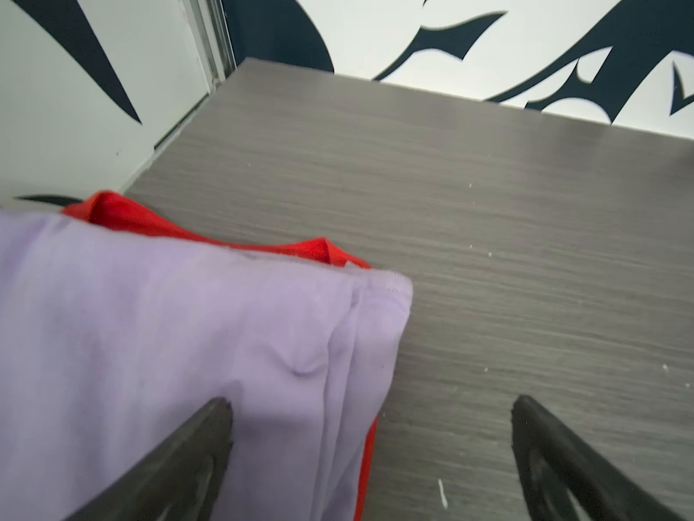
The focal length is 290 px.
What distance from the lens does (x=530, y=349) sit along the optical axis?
17.5 centimetres

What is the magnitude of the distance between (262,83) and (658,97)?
19.61 inches

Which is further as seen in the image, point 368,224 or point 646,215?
point 646,215

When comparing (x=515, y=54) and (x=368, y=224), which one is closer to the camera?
(x=368, y=224)

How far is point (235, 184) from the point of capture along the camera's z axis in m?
0.246

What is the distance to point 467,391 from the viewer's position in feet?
0.525

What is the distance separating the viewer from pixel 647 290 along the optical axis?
0.203 meters

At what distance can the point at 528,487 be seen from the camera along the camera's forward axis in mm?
84

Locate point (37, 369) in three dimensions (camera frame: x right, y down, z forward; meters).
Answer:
(-0.104, 0.034, 0.107)

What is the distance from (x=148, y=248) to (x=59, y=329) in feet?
0.125

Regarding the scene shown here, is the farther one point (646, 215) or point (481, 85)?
point (481, 85)

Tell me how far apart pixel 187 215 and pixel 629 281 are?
13.28 inches

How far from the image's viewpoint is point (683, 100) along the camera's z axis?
33.2 centimetres

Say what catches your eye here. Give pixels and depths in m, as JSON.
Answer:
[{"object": "red t-shirt", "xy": [122, 214], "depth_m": 0.210}, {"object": "tabletop", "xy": [527, 226], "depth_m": 0.235}]

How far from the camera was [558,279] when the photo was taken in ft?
0.675

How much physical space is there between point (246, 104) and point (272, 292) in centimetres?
27.4

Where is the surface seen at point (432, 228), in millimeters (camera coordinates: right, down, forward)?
(70, -25, 229)

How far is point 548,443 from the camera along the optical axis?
0.074 m
